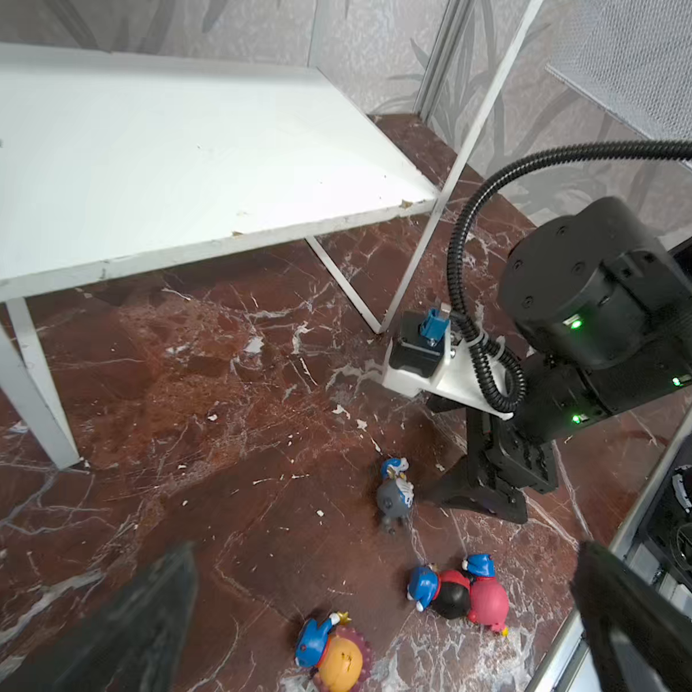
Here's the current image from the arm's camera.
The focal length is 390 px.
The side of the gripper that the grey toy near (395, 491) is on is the right.
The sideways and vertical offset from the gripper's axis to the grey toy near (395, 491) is 1.2 cm right and 15.5 cm down.
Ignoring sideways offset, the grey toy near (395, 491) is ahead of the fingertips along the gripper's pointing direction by 17.2 cm.
